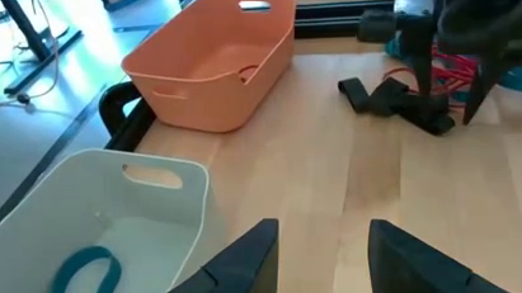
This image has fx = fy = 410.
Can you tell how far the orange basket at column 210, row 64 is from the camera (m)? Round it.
0.56
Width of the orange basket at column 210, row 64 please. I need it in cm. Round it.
22
